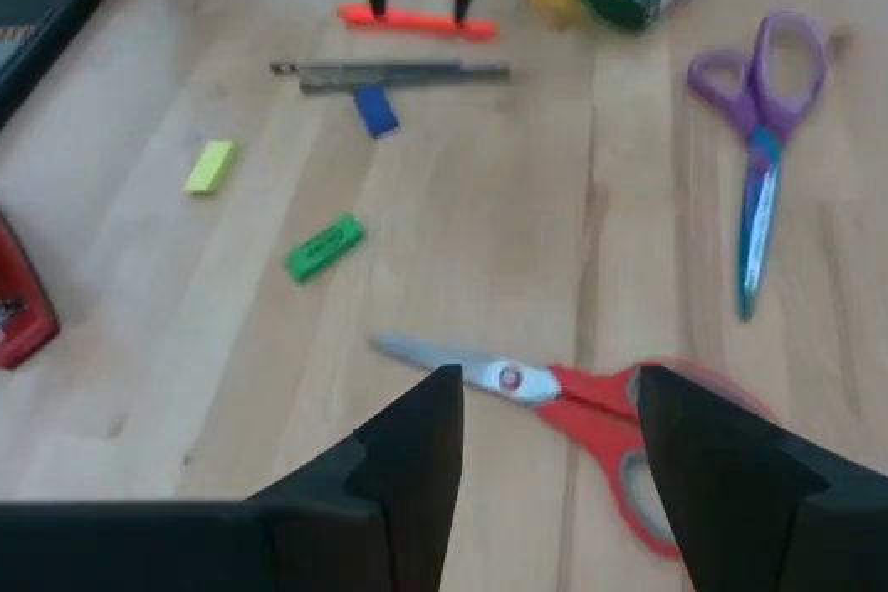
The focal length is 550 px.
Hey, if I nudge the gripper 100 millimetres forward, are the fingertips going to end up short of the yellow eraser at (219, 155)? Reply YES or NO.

YES

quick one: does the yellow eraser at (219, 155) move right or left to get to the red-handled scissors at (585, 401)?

right

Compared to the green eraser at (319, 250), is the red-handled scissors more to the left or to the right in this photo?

right

